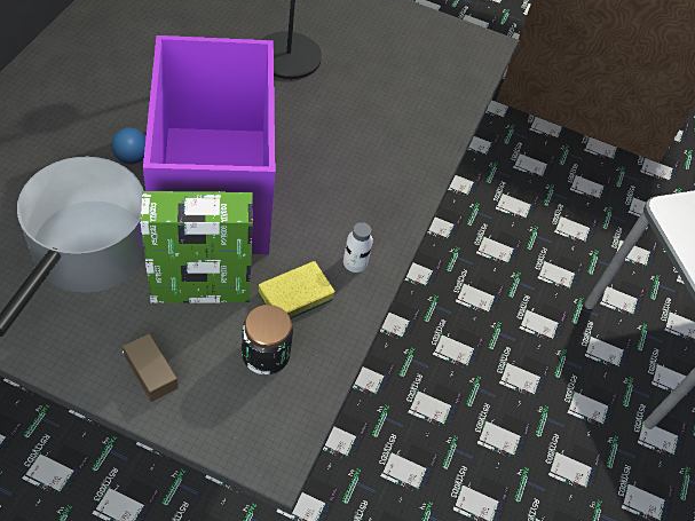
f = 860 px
the point at [427, 266] to the bottle at [358, 247] dist (feet): 3.6
the block at [150, 366] to the ball at [128, 145] dist (feet): 1.4
the point at [88, 260] to the jar at [267, 339] dist (feet): 1.0
the point at [624, 211] to the point at [303, 312] dist (feet): 5.3
the point at [158, 258] to the point at [197, 23] dist (feet): 2.3
the bottle at [358, 247] distance from lens (feet): 4.7
